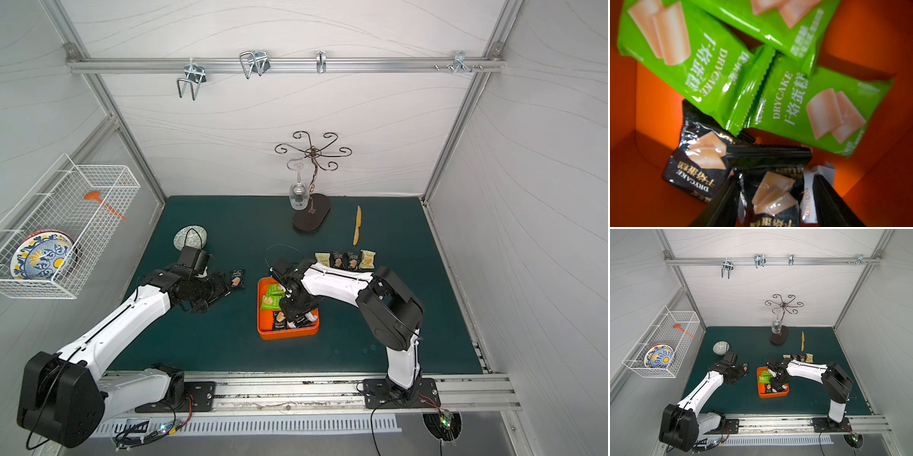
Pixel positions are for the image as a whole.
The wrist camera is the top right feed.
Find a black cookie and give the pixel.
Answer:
(772, 197)

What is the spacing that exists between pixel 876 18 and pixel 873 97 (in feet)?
0.13

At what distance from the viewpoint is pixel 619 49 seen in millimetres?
74

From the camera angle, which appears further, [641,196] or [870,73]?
[641,196]

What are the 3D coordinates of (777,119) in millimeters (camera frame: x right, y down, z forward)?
(9, 3, 76)

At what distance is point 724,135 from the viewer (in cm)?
8.7

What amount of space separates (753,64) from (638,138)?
12.3cm

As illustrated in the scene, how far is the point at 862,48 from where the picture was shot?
0.237 ft

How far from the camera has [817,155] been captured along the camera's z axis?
9.9 centimetres

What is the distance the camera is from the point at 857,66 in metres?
0.08

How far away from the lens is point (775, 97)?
7.2 cm

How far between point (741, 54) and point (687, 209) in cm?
12.4

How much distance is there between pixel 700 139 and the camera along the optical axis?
3.51 inches

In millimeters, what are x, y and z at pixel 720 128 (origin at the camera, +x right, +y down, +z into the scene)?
(-26, 9, 87)

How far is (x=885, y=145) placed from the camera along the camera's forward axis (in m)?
0.09

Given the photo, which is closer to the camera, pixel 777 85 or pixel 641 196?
pixel 777 85

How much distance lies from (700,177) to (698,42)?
8.3 centimetres
